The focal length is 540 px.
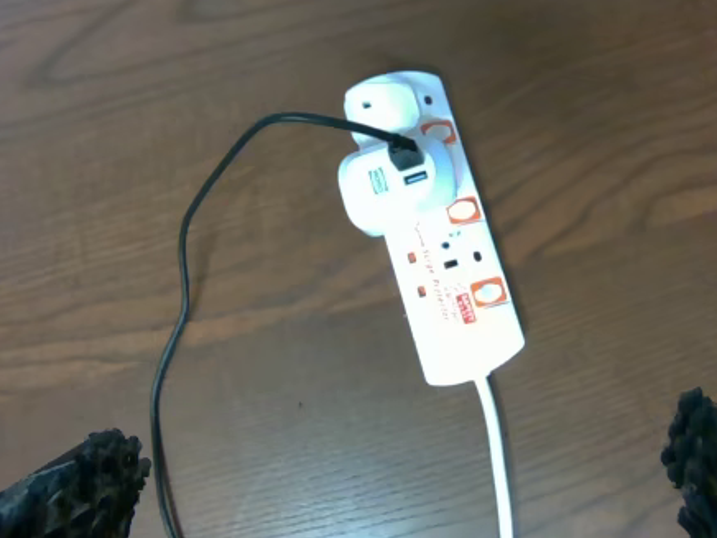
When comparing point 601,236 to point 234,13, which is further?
point 234,13

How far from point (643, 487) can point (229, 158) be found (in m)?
0.354

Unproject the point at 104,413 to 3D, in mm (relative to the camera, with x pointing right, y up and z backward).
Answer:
(-182, -104, -391)

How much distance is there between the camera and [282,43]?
40.1 centimetres

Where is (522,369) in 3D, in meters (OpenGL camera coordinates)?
(0.106, -0.065, -0.342)

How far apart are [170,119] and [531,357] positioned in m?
0.316

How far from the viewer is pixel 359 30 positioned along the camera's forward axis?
391mm

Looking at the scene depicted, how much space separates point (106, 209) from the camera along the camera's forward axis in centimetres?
41.1

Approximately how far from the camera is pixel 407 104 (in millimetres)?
347

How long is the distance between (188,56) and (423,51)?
0.596ft

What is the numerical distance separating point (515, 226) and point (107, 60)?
0.342 m

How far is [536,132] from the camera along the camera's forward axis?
361 mm

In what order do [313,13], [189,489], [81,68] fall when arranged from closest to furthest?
[189,489], [313,13], [81,68]

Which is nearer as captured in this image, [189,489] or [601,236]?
[601,236]

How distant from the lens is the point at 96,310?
0.402 metres

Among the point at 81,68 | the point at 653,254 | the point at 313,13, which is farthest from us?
the point at 81,68

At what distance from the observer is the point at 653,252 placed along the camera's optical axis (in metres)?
0.337

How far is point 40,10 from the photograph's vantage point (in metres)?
0.445

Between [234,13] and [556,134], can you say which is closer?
[556,134]

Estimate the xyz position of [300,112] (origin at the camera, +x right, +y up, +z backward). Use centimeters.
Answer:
(-4.2, 11.4, -39.1)

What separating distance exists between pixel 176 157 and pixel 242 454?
222 mm

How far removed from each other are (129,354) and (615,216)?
35.3 cm

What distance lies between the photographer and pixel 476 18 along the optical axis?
37.6 centimetres
